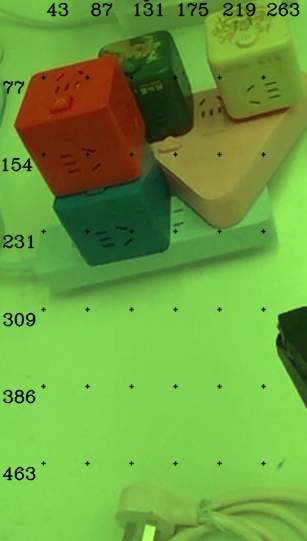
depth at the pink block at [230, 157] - 16.8 inches.
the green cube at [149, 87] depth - 16.5 inches.
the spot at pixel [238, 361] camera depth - 17.8 inches.
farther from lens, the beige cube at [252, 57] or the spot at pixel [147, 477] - The spot at pixel [147, 477].
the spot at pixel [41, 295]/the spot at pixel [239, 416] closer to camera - The spot at pixel [239, 416].
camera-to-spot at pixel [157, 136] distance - 17.8 inches.
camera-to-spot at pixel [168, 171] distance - 17.4 inches.
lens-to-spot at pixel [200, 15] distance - 20.4 inches.
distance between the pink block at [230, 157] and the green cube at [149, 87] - 2.9 inches.
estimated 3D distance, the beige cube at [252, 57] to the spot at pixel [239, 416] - 9.2 inches.
